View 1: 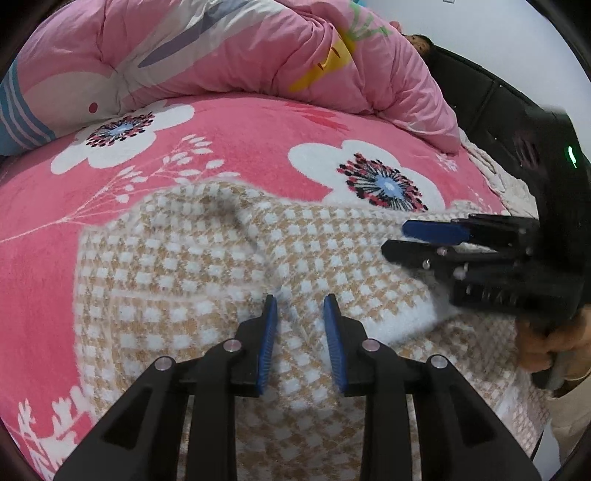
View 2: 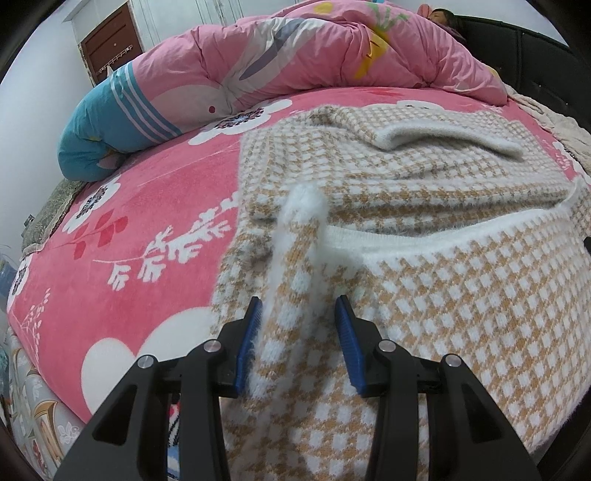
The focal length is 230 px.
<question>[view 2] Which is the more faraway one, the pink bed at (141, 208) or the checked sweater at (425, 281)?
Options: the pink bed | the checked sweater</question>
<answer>the pink bed</answer>
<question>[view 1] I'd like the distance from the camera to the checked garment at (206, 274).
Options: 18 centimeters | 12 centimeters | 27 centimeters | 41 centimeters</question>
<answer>12 centimeters</answer>
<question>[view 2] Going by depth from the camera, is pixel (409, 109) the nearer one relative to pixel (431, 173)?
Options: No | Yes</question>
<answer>No</answer>
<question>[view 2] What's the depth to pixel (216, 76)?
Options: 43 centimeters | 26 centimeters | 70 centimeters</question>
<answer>43 centimeters</answer>
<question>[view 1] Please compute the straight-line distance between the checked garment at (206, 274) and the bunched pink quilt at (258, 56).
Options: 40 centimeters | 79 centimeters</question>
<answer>40 centimeters</answer>
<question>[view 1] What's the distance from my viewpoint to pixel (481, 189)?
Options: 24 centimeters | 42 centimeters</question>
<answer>42 centimeters</answer>
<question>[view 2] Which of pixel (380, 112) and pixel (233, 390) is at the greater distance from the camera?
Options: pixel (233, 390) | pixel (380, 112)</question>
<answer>pixel (380, 112)</answer>
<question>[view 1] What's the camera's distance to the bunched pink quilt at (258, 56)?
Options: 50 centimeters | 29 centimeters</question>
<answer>29 centimeters</answer>
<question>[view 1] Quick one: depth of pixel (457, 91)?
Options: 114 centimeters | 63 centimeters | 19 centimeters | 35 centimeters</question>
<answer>63 centimeters</answer>
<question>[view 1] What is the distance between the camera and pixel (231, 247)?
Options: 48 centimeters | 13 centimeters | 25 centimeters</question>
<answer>13 centimeters</answer>
